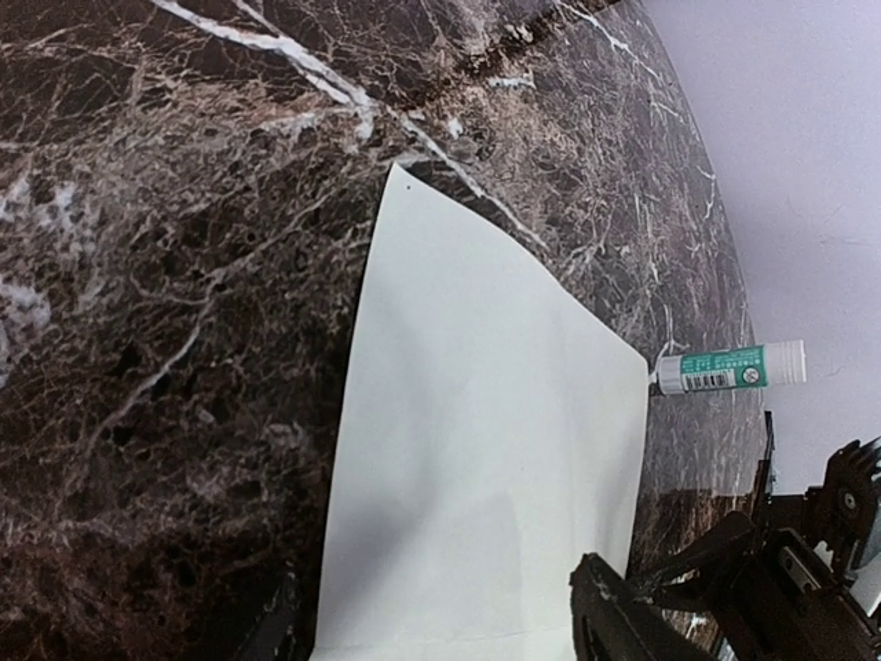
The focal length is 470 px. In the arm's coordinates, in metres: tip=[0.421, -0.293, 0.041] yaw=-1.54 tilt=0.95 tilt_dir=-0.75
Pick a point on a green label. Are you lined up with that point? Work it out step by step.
Green label: pixel (738, 368)
Going straight down, the gripper lands at: (371, 560)
Offset right in the image ≈ 0.204 m
Offset up in the image ≈ 0.055 m
Image right, in the arm's axes = (cos(yaw), sin(yaw)) = (cos(-1.54), sin(-1.54)) = (0.031, -1.000)
Image up, in the arm's axes = (-sin(yaw), cos(yaw)) = (1.000, 0.031)
Move = offset right × image right + offset up × image up = 0.204 × (0.031, -1.000) + 0.055 × (1.000, 0.031) = (0.061, -0.202) m
Goal = tip + move = (0.421, -0.293) + (0.061, -0.202) = (0.482, -0.495) m
Length of the move = √(0.061² + (-0.202)²) = 0.211 m
Lined up (within 0.02 m)? 0.211 ≥ 0.02, so no
